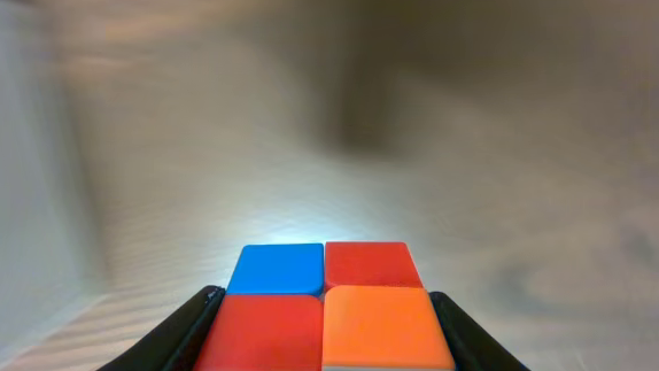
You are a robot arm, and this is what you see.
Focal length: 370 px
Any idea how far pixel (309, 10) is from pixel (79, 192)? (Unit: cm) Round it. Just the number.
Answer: 18
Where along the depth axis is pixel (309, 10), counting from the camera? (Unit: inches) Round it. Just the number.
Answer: 8
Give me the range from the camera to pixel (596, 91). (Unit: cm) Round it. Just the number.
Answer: 20
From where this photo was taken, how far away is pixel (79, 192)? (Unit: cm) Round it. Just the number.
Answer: 23
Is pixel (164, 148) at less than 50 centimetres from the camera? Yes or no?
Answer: yes
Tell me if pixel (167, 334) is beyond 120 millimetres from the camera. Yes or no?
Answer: no
